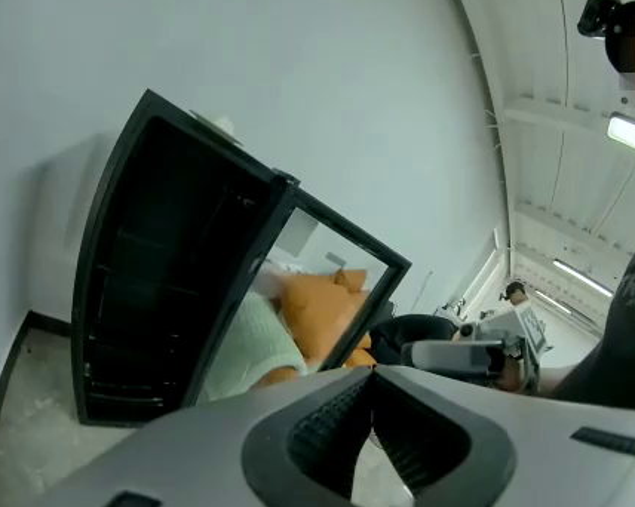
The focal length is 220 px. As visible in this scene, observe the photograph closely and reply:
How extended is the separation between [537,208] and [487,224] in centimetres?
91.1

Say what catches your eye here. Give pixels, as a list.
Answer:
- open fridge (158, 272)

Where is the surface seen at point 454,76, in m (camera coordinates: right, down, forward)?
(0.976, -1.388, 1.228)

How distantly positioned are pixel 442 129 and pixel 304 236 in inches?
63.51

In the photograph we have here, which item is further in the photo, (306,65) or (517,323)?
(306,65)

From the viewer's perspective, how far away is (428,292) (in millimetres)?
2488

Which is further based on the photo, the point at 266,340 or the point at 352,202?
the point at 352,202

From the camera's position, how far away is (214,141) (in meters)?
0.444

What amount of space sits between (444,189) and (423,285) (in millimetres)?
1132

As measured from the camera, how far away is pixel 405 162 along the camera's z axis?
1.424 meters

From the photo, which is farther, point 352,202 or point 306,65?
point 352,202

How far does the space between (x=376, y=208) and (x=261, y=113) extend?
3.056 ft

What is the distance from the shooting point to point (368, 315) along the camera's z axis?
590mm

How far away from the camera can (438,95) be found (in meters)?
1.261

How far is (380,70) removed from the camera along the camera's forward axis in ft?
3.341

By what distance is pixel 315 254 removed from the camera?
1.922 ft

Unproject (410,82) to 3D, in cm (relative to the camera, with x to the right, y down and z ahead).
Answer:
(53.6, -110.2, 112.7)

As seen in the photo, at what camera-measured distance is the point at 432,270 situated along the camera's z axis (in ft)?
7.570
